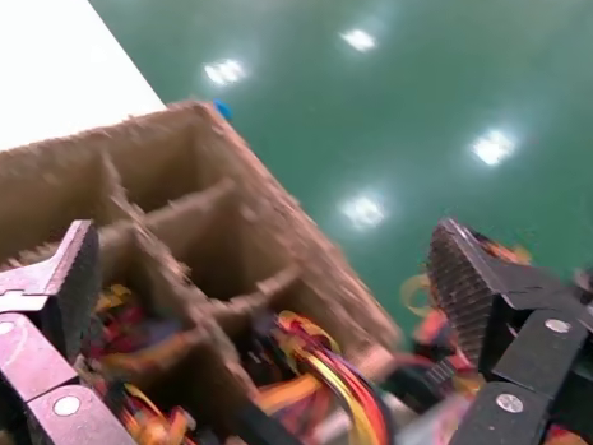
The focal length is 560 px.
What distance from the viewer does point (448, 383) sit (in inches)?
14.99

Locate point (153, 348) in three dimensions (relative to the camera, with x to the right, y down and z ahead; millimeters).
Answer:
(-87, 77, 333)

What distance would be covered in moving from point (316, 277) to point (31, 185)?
0.231 m

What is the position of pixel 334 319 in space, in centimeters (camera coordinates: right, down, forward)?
(2.7, 7.1, 41.8)

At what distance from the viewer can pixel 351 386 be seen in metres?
0.333

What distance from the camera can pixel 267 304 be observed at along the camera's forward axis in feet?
1.358

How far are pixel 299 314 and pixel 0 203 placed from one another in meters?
0.246

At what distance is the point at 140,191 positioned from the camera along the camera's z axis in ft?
1.614

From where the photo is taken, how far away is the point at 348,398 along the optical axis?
12.78 inches

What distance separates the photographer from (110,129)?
16.77 inches

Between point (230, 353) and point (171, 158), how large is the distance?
0.654 ft

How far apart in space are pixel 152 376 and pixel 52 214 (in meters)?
0.181

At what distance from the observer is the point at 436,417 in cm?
35.0

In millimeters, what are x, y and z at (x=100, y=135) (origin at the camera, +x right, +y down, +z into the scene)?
(-155, -68, 421)

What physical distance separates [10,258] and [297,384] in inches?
10.89

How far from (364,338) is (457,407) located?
0.247ft

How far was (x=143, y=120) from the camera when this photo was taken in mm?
446

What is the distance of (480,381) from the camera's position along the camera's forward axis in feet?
1.223
